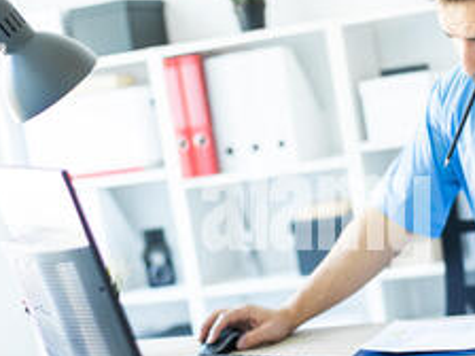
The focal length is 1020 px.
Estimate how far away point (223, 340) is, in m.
1.77
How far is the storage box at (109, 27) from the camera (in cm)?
296.1
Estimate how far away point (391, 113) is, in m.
2.75
